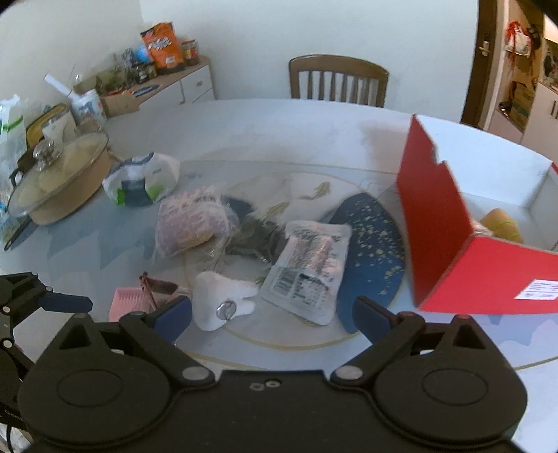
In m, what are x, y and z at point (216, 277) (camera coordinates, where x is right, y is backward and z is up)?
(-0.046, -0.206, -0.032)

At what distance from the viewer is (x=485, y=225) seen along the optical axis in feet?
0.784

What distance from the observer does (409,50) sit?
2.726ft

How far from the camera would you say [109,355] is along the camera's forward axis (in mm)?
54

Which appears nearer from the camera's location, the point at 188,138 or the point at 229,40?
the point at 188,138

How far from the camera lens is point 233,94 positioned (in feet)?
3.978

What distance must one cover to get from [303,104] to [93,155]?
1.545ft

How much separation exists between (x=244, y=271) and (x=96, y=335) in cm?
20.2

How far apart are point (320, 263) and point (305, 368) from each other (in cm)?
9.8

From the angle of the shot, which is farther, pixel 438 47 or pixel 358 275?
pixel 438 47

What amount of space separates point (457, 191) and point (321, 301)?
0.495 ft

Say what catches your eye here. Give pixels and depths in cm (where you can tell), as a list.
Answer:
- wooden chair [338,82]: 105.1 cm
- tooth keyring [218,305]
- white-and-green tissue pack [141,185]: 33.1 cm
- dark blue speckled mat [370,244]: 27.6 cm
- red box [460,244]: 14.9 cm
- lidded pot [52,178]: 31.7 cm

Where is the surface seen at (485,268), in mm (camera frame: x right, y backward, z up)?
(161, -148, -23)

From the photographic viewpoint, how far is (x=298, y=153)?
408 millimetres

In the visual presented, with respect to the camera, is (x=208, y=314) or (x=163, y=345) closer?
(x=163, y=345)

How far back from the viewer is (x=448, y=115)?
100.8cm

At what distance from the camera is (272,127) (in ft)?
1.577

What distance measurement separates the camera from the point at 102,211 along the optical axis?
1.161 feet
